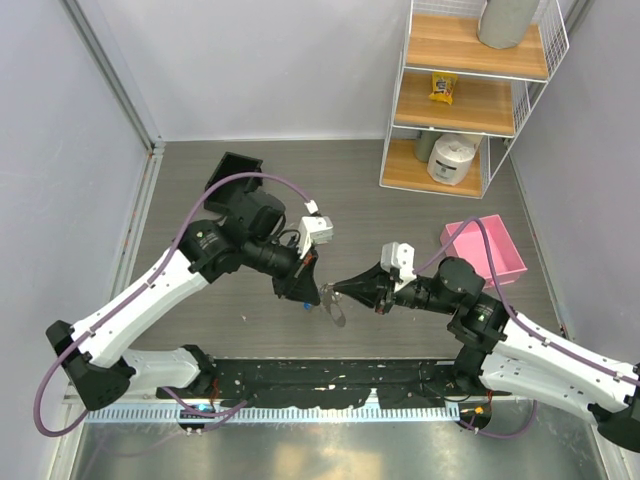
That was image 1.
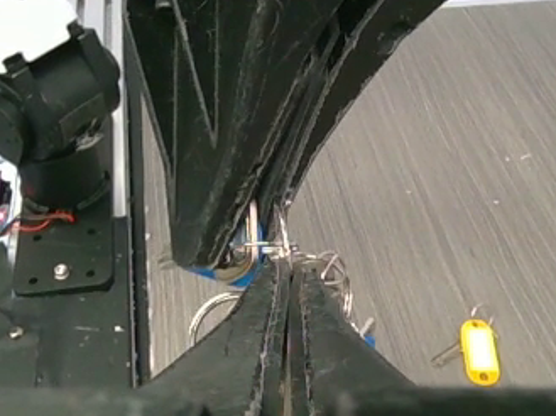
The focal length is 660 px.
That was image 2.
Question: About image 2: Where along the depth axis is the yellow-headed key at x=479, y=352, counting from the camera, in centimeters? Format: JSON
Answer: {"value_cm": 44.6}

